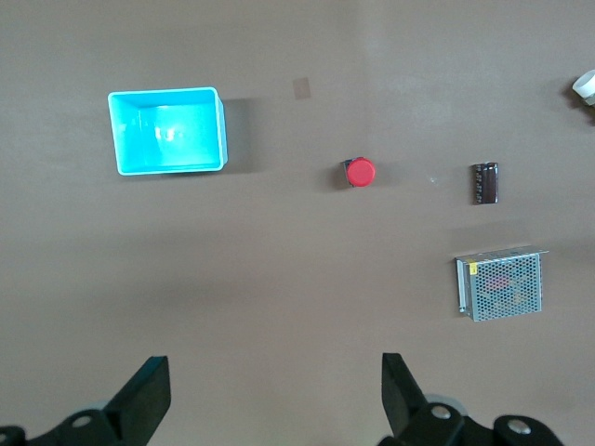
1. gripper to the red button near column 360, row 171 move?? left right up down fwd back
A: 9.0 centimeters to the left, 10.9 centimeters down, 33.4 centimeters forward
B: 9.0 centimeters to the right, 10.9 centimeters up, 33.4 centimeters forward
C: 9.0 centimeters to the left, 10.9 centimeters up, 33.4 centimeters forward
D: 9.0 centimeters to the right, 10.9 centimeters down, 33.4 centimeters forward
B: 9.0 centimeters to the right, 10.9 centimeters up, 33.4 centimeters forward
